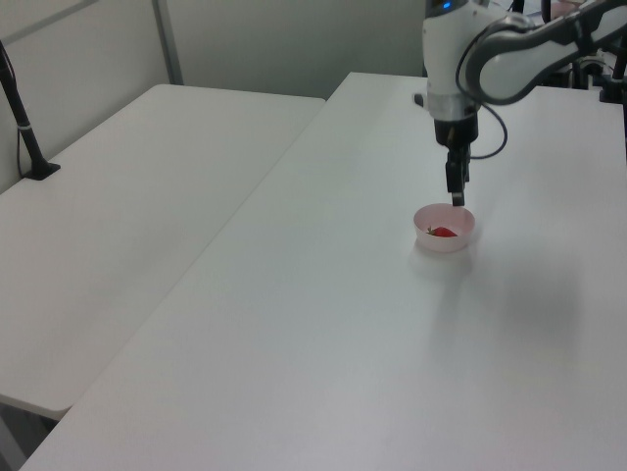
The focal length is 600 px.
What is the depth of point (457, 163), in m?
1.029
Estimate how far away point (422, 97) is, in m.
1.052
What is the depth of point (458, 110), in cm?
99.5
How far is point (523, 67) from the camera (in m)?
0.842
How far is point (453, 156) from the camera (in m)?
1.054
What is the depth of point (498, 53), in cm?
84.6
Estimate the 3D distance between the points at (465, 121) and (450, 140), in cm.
4.2
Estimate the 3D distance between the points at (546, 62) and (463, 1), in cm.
17.7
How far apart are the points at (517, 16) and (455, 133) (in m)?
0.207
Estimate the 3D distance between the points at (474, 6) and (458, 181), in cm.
28.5
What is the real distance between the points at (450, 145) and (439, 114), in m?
0.063
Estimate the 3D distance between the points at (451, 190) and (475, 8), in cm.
30.3
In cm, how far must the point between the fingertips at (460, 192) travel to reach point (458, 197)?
5.8
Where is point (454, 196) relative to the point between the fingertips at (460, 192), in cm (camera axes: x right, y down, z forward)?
-2.5, 1.1, -5.2
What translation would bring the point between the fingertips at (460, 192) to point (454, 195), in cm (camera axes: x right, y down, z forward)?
-2.6, 0.9, -5.4
